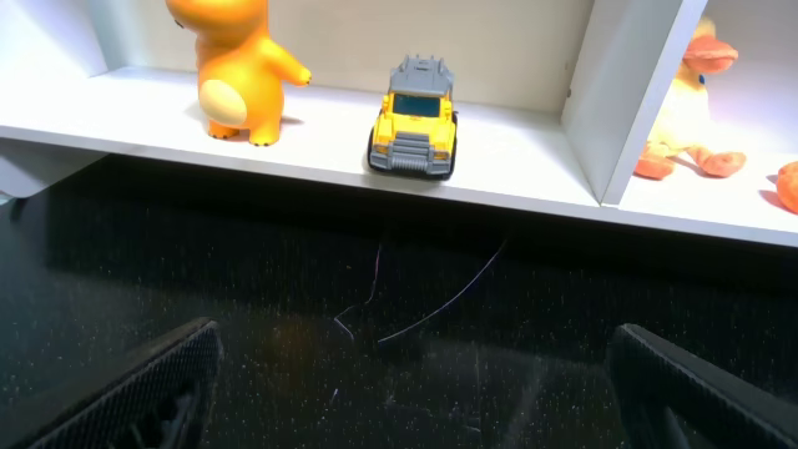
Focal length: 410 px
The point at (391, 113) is five centimetres above the shelf.
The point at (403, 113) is five centimetres above the shelf.
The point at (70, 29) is five centimetres above the shelf.
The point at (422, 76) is seven centimetres above the shelf.
